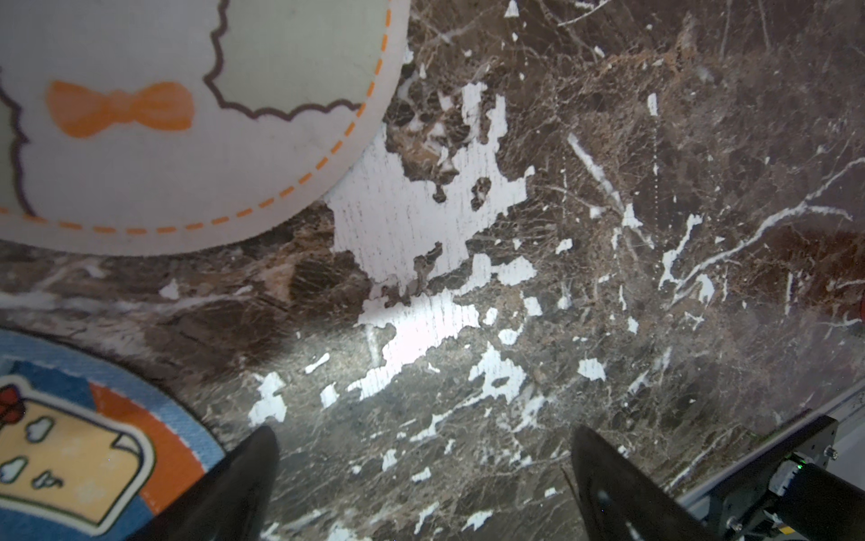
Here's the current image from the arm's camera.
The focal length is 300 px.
What left-right and up-down translation of the end effector aligns it with the coaster @ (187,117), leaving depth alone? I need it in centimetres. Digits only. Count right and down as positive.
Answer: [-8, -8]
distance camera the coaster @ (187,117)
I need it in centimetres. Digits only.
Answer: 10
